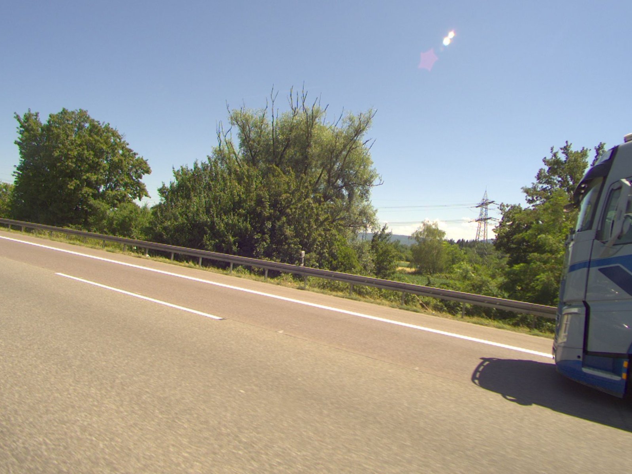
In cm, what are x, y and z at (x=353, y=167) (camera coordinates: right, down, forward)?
(251, -447, 2631)

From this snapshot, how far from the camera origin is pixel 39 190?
32599mm

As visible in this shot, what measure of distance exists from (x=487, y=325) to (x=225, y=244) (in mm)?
13420

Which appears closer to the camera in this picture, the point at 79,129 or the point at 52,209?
the point at 52,209

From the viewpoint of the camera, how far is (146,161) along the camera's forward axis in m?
35.6

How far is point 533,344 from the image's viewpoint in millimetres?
9079

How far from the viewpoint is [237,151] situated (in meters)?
31.9

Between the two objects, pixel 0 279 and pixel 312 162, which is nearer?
pixel 0 279

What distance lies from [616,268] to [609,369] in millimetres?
1341

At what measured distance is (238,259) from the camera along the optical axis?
55.0ft

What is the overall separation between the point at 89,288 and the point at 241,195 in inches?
490

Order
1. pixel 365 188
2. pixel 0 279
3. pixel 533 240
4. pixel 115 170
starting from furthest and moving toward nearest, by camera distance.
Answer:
pixel 115 170, pixel 365 188, pixel 533 240, pixel 0 279

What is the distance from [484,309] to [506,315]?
2.66 feet

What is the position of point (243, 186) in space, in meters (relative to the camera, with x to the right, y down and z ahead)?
(-4.12, -2.78, 22.38)

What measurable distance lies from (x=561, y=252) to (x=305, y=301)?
8542 millimetres

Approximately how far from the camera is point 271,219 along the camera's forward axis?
68.7ft

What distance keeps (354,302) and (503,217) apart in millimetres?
22517

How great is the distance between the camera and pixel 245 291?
467 inches

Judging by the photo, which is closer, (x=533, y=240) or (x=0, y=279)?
(x=0, y=279)

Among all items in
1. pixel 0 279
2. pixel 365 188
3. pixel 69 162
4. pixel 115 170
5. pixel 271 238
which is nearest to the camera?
pixel 0 279

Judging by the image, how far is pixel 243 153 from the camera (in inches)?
1115

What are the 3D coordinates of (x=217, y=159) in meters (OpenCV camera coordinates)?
(-6.33, -4.76, 25.22)

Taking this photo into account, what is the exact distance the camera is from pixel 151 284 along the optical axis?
10.6 metres
